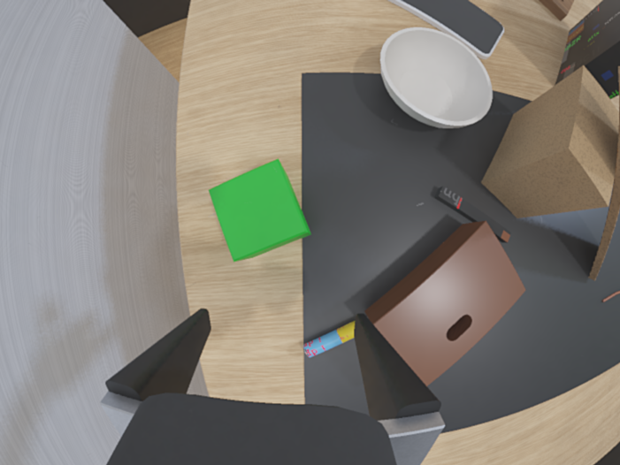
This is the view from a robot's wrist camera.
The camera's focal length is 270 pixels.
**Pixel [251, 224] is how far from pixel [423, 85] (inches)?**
6.8

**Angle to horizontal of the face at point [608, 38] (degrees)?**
90

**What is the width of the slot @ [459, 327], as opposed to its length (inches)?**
0.4

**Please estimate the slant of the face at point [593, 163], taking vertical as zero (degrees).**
90

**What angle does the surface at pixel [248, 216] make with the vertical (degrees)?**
90

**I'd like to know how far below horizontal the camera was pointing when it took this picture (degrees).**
87

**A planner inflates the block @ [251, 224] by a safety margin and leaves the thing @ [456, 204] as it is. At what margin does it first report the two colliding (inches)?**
3.7

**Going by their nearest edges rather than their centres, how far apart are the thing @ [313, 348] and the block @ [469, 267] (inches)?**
0.2

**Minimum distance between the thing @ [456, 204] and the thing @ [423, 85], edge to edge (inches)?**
1.6

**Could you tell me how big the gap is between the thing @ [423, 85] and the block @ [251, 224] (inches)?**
3.4

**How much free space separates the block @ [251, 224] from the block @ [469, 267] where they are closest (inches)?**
2.6

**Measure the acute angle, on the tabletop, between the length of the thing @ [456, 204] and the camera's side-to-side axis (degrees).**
28

